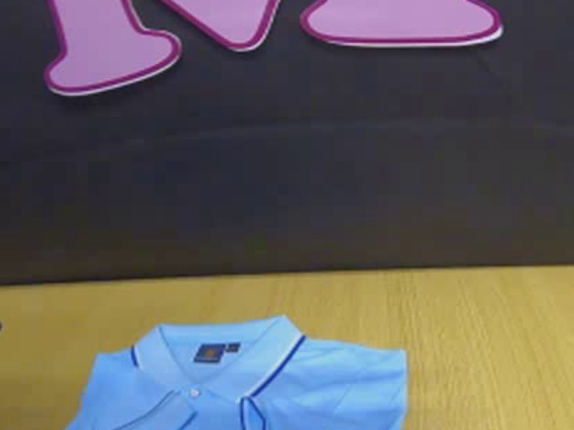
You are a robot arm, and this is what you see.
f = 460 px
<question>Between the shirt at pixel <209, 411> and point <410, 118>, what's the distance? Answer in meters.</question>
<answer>The distance is about 0.336 meters.</answer>
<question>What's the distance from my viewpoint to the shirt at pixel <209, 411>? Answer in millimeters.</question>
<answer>Around 337 millimeters.</answer>
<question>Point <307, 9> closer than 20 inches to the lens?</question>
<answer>Yep.</answer>
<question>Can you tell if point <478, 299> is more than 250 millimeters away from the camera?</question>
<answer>Yep.</answer>
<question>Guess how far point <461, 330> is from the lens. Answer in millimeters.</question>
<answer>About 397 millimeters.</answer>
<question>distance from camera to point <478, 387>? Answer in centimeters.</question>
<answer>I'd say 32.4 centimeters.</answer>
